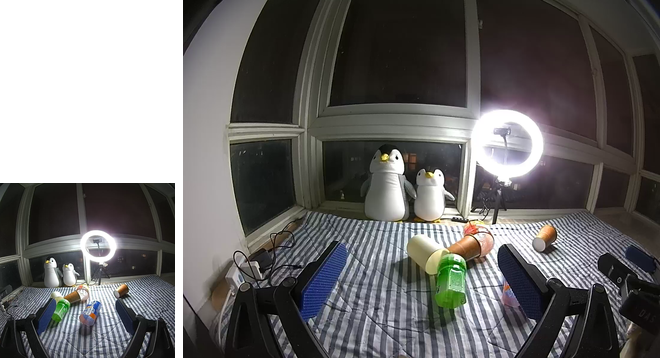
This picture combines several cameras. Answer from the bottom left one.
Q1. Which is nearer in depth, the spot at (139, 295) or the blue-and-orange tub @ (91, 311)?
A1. blue-and-orange tub @ (91, 311)

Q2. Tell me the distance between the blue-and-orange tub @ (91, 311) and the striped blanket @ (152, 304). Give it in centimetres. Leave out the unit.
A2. 37.2

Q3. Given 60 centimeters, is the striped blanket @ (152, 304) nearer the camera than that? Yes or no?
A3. yes

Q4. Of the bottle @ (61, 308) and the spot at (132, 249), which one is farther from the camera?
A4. spot at (132, 249)

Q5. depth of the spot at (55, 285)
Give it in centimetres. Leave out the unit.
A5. 70.7

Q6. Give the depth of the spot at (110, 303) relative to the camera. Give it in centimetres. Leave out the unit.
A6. 44.0

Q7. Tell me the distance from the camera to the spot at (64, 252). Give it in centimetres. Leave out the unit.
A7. 79.2

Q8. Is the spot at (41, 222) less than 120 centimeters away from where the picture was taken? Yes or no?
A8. yes

